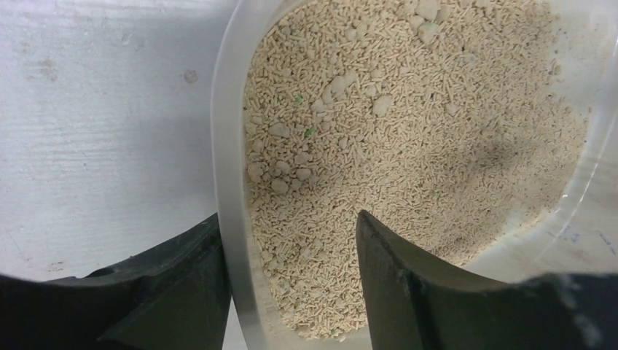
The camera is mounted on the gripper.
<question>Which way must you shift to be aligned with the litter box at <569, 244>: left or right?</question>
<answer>right</answer>
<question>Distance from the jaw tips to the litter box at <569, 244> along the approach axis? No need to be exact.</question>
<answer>3 in</answer>
